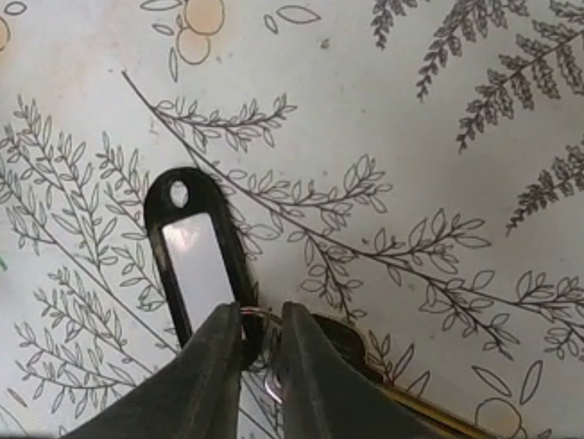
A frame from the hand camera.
[request] I need to know: is the surface at column 45, row 24 over 40 centimeters from the camera?
a: Yes
b: No
[reply] b: No
[request] Is it the case that the surface at column 389, row 219 is closer to the camera than the surface at column 111, row 163?
a: No
b: Yes
[reply] b: Yes
[request] What is the Euclidean distance between the surface at column 362, row 113 and the surface at column 111, row 163?
a: 6.3 centimeters
b: 4.1 centimeters
[reply] a: 6.3 centimeters
[request] I wonder if the surface at column 149, row 260 is further away from the camera than the surface at column 362, row 113.
a: Yes
b: No
[reply] a: Yes
[request] Say the depth of the surface at column 389, row 344.
a: 14.8 centimeters
b: 10.0 centimeters
[reply] a: 14.8 centimeters
[request] If I'm looking through this camera, how far away is the surface at column 466, row 162?
a: 13.7 centimeters
b: 5.6 centimeters
c: 8.8 centimeters
[reply] a: 13.7 centimeters
